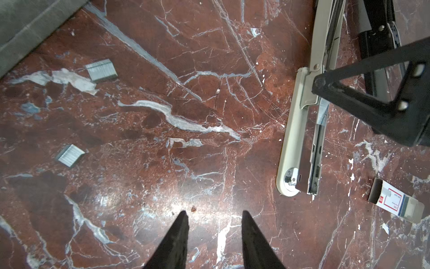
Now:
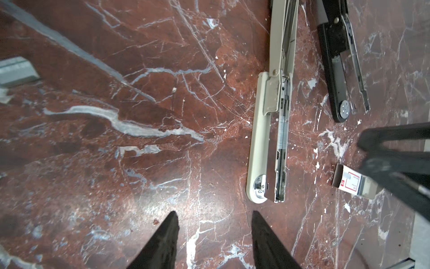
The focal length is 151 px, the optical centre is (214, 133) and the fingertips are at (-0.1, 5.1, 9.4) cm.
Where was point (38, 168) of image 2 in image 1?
[110, 149]
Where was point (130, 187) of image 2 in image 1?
[175, 174]
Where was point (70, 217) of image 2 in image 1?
[127, 193]
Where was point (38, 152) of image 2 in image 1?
[111, 136]
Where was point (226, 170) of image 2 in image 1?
[259, 170]
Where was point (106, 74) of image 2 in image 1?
[165, 75]
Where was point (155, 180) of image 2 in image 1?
[196, 171]
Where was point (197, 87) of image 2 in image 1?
[238, 90]
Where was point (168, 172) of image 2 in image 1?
[207, 165]
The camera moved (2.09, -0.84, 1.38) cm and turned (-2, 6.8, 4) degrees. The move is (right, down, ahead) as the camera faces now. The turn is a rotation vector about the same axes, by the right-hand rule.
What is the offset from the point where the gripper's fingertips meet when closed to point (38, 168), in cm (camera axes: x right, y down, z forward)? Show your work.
In image 1: (110, 149)
Lens distortion: small
With the camera's turn undone = (110, 149) rotated by (2, -6.8, -4) degrees = (83, 153)
Parallax in x = 83 - 38 = 45 px
Pixels from centre = 83 - 214 = -131 px
Depth = (focal length * move right - pixels from centre * move ahead) / parallax = (151 * 2.09 - (-131) * 1.38) / 45 = (315.59 - (-180.78)) / 45 = 496.37 / 45 = 11.0 cm
Right of the camera ≈ -12.8 cm
Down from the camera ≈ 2.4 cm
Offset = (right, down, depth) - fingertips = (-12.8, 2.4, 11.0) - (-0.1, 5.1, 9.4) = (-12.7, -2.7, 1.6) cm
Would the fingertips close on that exact spot? no
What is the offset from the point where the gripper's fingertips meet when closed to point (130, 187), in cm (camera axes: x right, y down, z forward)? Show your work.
In image 1: (175, 174)
Lens distortion: small
With the camera's turn undone = (175, 174) rotated by (2, -6.8, -4) degrees = (159, 173)
Parallax in x = 159 - 130 = 29 px
Pixels from centre = 159 - 214 = -55 px
Depth = (focal length * move right - pixels from centre * move ahead) / parallax = (151 * 2.09 - (-55) * 1.38) / 29 = (315.59 - (-75.9)) / 29 = 391.49 / 29 = 13.5 cm
Right of the camera ≈ -7.5 cm
Down from the camera ≈ 4.5 cm
Offset = (right, down, depth) - fingertips = (-7.5, 4.5, 13.5) - (-0.1, 5.1, 9.4) = (-7.4, -0.6, 4.1) cm
Would the fingertips close on that exact spot? no
